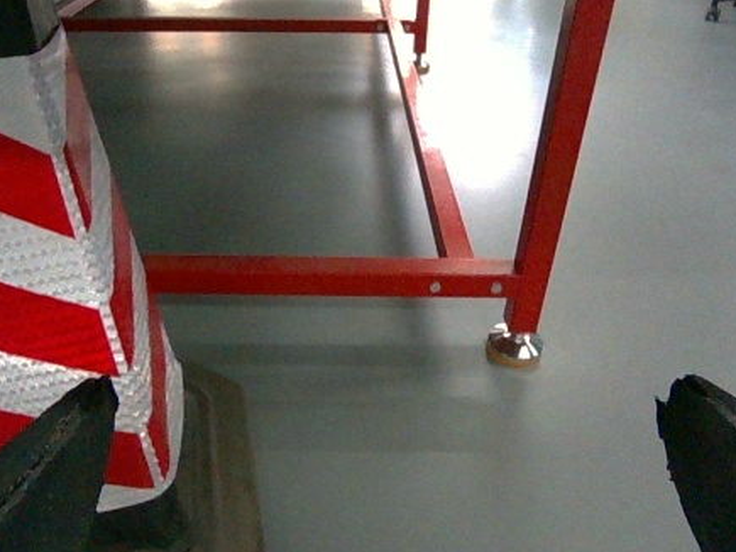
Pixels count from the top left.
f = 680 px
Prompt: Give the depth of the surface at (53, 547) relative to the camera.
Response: I'd say 0.080 metres.

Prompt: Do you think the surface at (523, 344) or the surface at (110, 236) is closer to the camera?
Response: The surface at (110, 236) is nearer the lens.

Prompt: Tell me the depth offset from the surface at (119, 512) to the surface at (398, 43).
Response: by 1.209 metres

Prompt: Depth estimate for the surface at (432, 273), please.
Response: Looks like 0.902 metres.

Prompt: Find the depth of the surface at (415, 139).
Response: Its depth is about 1.292 metres.

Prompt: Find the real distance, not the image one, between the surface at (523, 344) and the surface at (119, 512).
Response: Straight line: 0.583 metres.

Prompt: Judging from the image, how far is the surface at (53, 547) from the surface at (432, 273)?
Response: I get 0.832 metres.

